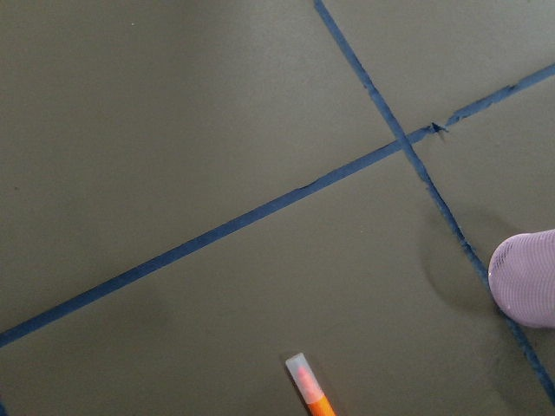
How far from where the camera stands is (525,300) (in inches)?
11.81

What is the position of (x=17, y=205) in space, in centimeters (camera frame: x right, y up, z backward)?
(-21.9, 0.4, -33.8)

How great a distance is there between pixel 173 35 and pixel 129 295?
0.243m

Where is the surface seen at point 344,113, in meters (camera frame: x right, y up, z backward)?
(0.062, 0.091, -0.376)

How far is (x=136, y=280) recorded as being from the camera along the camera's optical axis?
331 mm

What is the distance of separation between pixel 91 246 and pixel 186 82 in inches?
6.62

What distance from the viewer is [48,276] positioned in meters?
0.327

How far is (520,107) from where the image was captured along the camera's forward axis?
389mm

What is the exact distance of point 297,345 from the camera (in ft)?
1.075

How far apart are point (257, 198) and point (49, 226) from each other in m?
0.175

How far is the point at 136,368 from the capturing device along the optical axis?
1.038ft

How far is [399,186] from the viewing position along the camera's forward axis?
0.363 meters

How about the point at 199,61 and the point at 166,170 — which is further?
the point at 199,61

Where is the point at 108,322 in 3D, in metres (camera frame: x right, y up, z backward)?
(-0.135, -0.090, -0.322)

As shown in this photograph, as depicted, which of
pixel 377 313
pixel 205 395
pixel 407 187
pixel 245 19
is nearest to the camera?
pixel 205 395

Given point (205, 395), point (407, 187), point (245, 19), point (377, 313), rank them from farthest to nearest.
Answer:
point (245, 19)
point (407, 187)
point (377, 313)
point (205, 395)

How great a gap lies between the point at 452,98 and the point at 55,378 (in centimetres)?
42.1

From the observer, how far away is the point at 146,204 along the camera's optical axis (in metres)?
0.346

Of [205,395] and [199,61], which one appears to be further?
[199,61]

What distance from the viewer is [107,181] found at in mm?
348

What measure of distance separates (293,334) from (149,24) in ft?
1.032

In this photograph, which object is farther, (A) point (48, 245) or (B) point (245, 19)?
(B) point (245, 19)

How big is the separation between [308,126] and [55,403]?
0.306m
